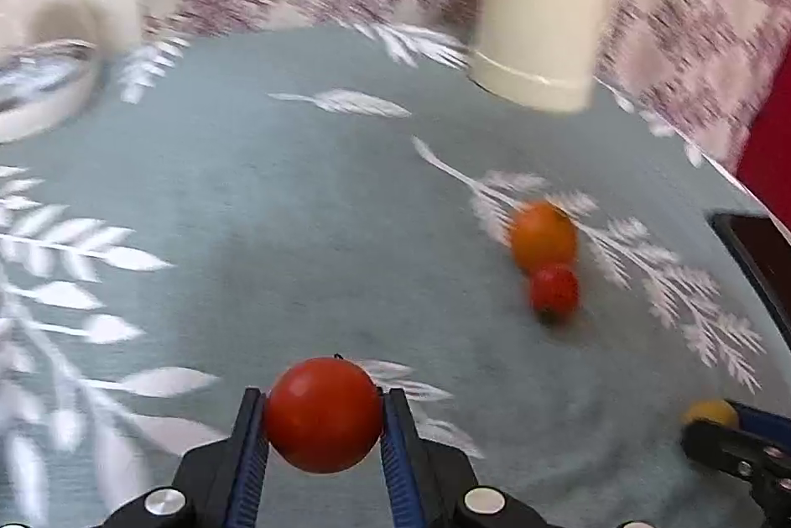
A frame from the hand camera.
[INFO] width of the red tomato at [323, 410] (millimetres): 26
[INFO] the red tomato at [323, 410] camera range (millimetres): 106
